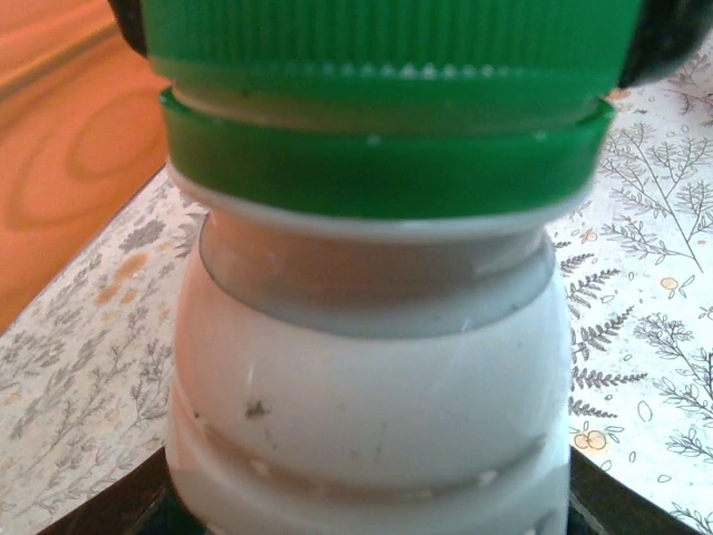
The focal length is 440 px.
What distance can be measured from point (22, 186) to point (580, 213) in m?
0.625

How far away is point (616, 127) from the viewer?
0.359 m

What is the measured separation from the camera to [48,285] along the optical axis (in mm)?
522

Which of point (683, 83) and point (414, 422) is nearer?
point (414, 422)

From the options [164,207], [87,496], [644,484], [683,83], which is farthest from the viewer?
[164,207]

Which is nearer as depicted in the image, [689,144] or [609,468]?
[609,468]

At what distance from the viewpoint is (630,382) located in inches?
8.37

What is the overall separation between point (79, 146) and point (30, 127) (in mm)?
62

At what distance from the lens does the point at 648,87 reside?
1.258 ft

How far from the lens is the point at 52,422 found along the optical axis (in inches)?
13.29

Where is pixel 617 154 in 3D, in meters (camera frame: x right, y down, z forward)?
(0.202, -0.087, 0.334)

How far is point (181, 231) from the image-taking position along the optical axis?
1.627 feet

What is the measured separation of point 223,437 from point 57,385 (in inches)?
16.27

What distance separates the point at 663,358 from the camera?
215 millimetres

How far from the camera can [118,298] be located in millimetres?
438

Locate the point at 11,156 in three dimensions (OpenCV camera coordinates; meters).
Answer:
(-0.425, -0.135, 0.528)

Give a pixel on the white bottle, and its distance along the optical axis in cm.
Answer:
[368, 402], 4.5 cm

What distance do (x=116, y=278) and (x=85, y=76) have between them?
13.35 inches

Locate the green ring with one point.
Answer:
(379, 173)
